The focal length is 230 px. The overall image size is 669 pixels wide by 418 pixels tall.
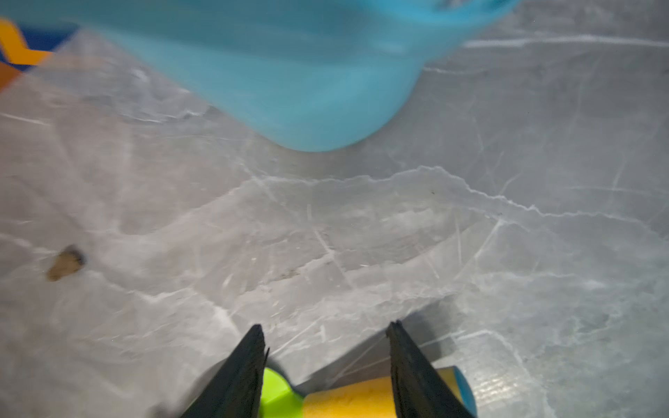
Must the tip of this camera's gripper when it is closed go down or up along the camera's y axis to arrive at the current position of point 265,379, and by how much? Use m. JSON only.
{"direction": "down", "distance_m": 0.069}

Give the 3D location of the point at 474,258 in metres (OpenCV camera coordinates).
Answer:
(0.099, 0.034, 0.158)

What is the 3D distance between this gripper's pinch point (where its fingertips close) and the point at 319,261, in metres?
0.08

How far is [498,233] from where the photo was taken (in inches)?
6.16

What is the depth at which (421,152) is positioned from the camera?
0.17 metres

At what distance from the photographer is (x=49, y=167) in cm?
24.8

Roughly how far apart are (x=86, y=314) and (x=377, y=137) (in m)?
0.30

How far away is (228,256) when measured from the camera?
194 mm

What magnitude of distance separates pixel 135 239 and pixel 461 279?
273mm

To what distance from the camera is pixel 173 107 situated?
0.733 feet

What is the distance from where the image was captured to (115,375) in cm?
20.3

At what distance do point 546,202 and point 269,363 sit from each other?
8.68 inches

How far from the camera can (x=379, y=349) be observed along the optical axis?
163 mm

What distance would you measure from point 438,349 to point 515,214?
0.10m

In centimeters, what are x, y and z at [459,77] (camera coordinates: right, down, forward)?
(9.8, -8.7, 17.3)

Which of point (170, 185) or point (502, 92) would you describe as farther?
point (170, 185)

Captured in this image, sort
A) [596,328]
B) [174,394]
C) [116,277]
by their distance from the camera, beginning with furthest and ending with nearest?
[116,277] → [174,394] → [596,328]

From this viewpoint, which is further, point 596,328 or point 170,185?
point 170,185

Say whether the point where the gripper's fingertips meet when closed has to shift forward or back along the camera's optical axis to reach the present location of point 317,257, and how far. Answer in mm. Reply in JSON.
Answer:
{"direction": "forward", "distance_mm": 84}

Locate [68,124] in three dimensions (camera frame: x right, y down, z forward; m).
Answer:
(-0.276, -0.079, 0.249)

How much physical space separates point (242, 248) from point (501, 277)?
0.19 metres

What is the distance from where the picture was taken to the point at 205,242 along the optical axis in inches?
7.88

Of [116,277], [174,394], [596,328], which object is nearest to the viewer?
[596,328]

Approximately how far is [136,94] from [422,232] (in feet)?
0.96

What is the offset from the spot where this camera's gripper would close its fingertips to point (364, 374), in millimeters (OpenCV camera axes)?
(25, 60, 68)

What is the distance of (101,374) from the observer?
0.675 ft

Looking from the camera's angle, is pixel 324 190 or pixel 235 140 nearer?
pixel 324 190
